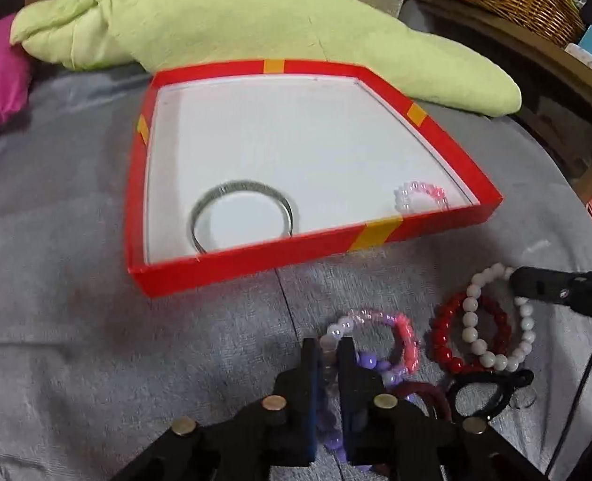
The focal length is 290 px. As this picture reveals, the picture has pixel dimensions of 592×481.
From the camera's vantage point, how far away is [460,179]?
9.13 inches

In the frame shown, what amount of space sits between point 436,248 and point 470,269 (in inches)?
1.19

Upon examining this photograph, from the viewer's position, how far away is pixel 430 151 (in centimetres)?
25.9

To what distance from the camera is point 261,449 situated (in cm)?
5.7

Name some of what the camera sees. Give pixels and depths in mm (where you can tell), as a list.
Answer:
- silver bangle (244, 212)
- red box (257, 261): 147 mm
- light green blanket (239, 20)
- white bead bracelet (470, 323)
- pink-and-white beaded bracelet (420, 196)
- red bead bracelet (446, 340)

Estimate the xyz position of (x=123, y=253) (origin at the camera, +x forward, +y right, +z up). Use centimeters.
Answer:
(15.1, -10.4, -0.5)

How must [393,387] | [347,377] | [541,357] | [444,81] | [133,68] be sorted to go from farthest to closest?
[444,81]
[133,68]
[541,357]
[393,387]
[347,377]

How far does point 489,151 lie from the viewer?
325mm

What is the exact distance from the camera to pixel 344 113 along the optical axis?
280mm

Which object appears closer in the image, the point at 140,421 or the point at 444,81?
the point at 140,421

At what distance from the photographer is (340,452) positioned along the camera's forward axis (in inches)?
3.93

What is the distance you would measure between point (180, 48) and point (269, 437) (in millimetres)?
382

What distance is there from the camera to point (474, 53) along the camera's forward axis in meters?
0.383

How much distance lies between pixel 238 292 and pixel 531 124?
0.934 meters

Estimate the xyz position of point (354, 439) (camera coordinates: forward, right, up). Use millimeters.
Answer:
(62, 15, -53)

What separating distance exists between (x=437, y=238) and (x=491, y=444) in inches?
6.44

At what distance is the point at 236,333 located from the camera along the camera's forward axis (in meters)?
0.133

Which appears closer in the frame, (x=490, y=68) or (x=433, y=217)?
(x=433, y=217)
